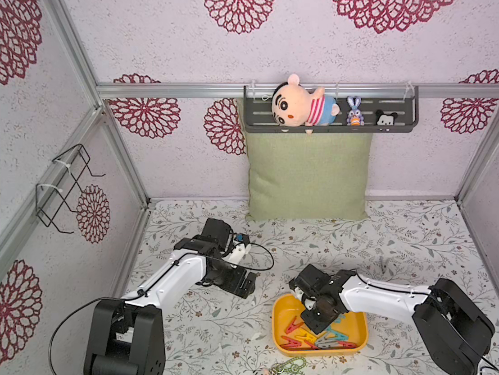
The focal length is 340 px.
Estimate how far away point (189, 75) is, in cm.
93.9
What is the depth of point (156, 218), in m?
1.188
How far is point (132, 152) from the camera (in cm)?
112.3
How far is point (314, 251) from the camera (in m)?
1.097
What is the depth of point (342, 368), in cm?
86.1
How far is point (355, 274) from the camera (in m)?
0.683
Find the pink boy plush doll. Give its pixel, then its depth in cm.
(294, 106), 85.8 cm
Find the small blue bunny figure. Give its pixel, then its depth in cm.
(356, 118), 91.8 cm
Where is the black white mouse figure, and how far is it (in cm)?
(384, 121), 93.5 cm
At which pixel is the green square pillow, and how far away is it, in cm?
(293, 176), 102.7 cm
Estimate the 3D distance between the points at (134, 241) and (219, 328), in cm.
49.0
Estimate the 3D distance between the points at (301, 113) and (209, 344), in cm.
65.5
